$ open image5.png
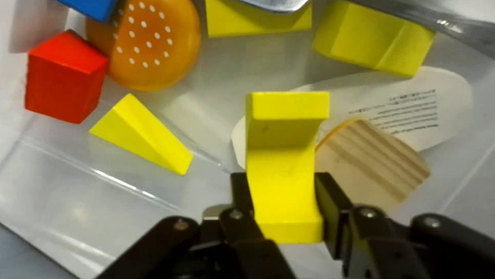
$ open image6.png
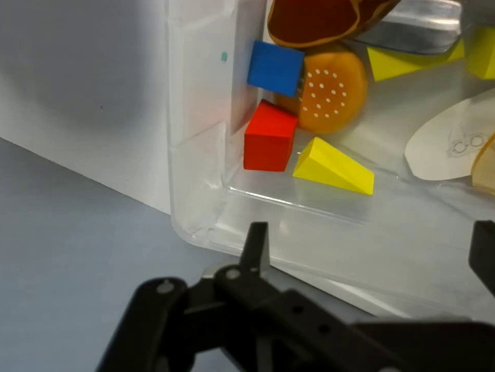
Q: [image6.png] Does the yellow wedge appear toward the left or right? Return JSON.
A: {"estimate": "right"}
